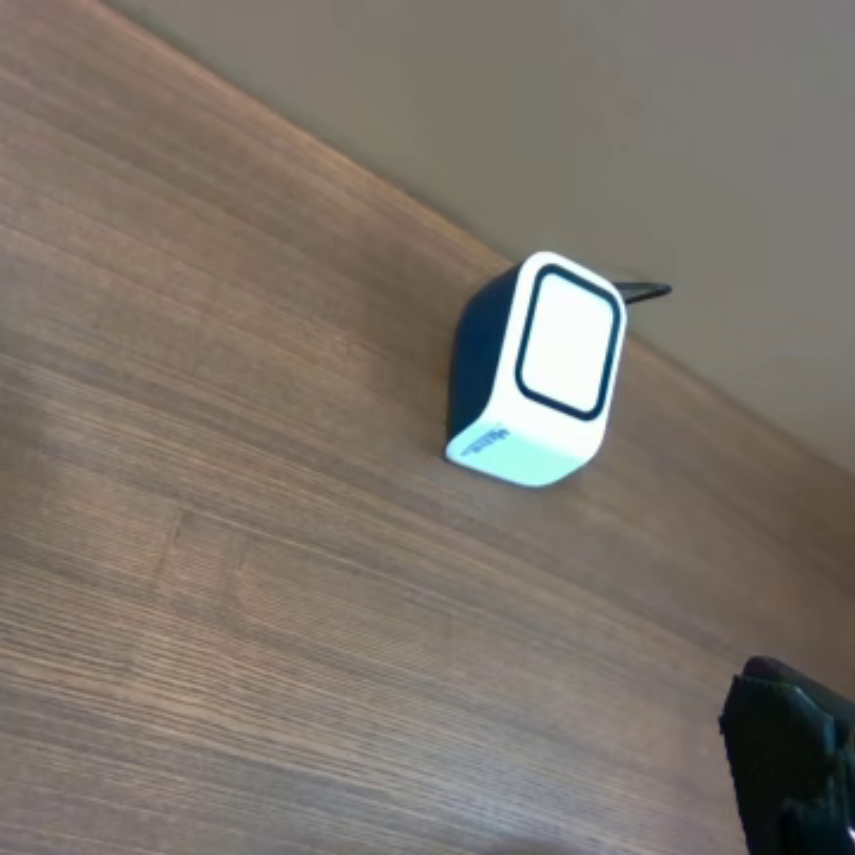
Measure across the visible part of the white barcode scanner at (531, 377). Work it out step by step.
Physical size ≈ 14.0 cm
Endpoints: (487, 474), (583, 267)
Apparent size = √((583 - 487)² + (474 - 267)²) = 228 px
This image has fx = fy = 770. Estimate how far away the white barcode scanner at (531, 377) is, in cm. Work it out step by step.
Depth = focal length × physical size / apparent size = 770 × 14.0 / 228 = 47.3 cm
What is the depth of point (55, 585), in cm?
34.4
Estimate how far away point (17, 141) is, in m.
0.410
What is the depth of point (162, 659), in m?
0.356
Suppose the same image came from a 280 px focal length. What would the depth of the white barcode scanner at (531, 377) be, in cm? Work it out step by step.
Depth = focal length × physical size / apparent size = 280 × 14.0 / 228 = 17.2 cm
